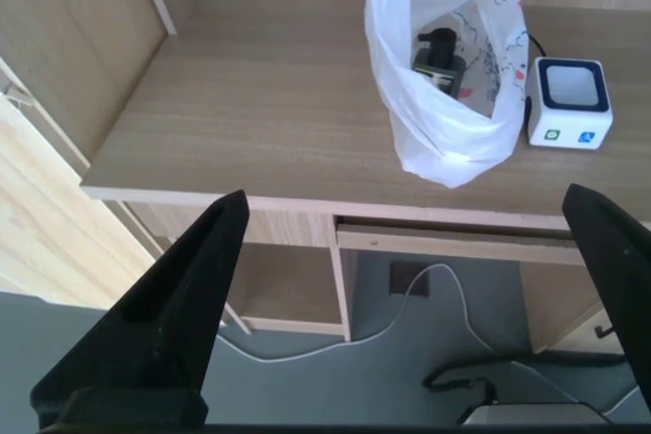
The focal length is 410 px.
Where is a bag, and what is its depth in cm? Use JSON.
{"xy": [456, 141], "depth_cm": 40.0}
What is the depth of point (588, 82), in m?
0.511
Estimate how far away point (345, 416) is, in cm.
95.5
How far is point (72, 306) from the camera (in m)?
1.029
